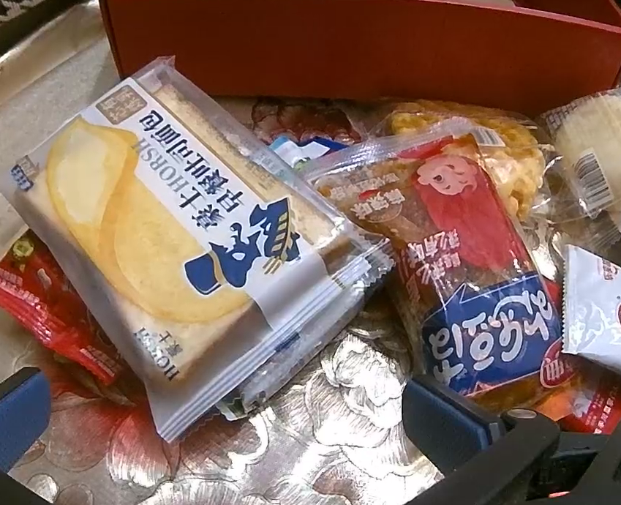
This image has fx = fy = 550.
Q: Let me know whether point (55, 230) is farther from the camera than 0.1 meters.
A: yes
Q: What distance separates point (505, 403) from the camera (m)? Roughly is fine.
A: Roughly 0.19 meters from the viewpoint.
Q: Estimate depth: point (391, 5). Use m. Roughly is fine.
A: Approximately 0.24 meters.
Q: Do you think point (129, 198) or point (55, 17) is closer to the camera?
A: Pretty sure it's point (129, 198).
Q: I'd like the distance from the camera to point (428, 360). Use m. Roughly is fine.
A: It's roughly 0.19 meters from the lens.
Q: Tell me how far into the scene point (458, 377) sits, measured from the camera. Use m. Roughly is fine.
A: The depth is 0.19 meters.
Q: How far is point (505, 403) away from point (55, 17) (m)? Roughly is fine.
A: Roughly 0.35 meters in a straight line.
Q: What's the as-the-crow-flies distance from point (55, 230) to point (129, 198) (m)? Roughly is fine.
A: About 0.03 meters.
